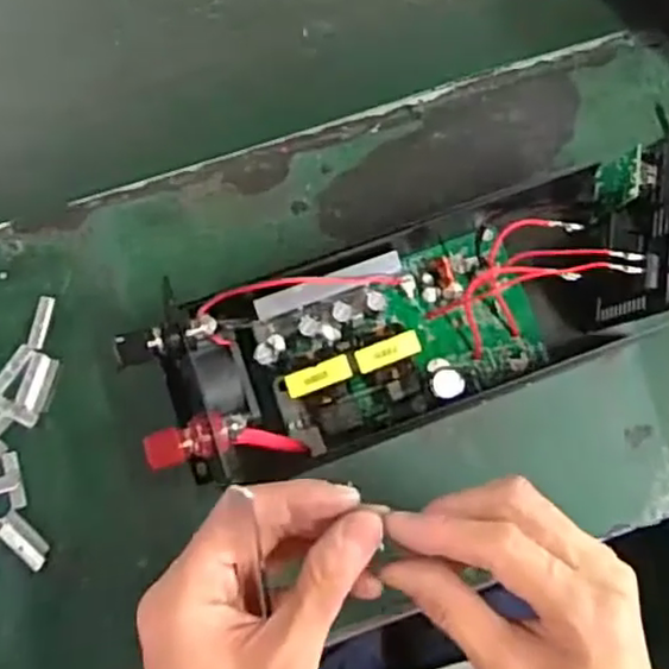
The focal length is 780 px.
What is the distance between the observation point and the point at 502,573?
0.291m

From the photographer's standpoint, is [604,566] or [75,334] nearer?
[604,566]

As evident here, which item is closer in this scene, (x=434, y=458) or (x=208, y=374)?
(x=208, y=374)

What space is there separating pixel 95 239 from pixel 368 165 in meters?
0.169

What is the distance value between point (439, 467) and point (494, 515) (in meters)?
0.131

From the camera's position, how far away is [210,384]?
0.382 m

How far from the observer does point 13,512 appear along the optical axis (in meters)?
0.443

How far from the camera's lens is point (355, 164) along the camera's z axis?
47.5 cm

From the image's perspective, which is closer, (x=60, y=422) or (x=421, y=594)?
(x=421, y=594)

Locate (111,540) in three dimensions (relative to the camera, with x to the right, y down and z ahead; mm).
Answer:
(-121, 112, 450)

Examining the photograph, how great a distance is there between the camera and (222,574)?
0.303 m

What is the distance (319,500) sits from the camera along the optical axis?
1.020 feet

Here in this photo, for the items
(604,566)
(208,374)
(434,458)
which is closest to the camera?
(604,566)

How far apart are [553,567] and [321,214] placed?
0.847 ft

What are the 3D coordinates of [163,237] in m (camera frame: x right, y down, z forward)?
(-0.101, -0.059, 0.469)

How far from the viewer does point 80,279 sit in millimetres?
465

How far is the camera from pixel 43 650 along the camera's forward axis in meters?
0.440

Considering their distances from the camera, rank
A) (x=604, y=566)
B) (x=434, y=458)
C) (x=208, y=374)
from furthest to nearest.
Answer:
(x=434, y=458) → (x=208, y=374) → (x=604, y=566)

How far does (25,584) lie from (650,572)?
0.994m

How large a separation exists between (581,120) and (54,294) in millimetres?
336

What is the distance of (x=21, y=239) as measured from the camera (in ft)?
1.565

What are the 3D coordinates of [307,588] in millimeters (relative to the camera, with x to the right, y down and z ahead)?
(-9, 95, 302)

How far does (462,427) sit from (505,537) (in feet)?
0.466
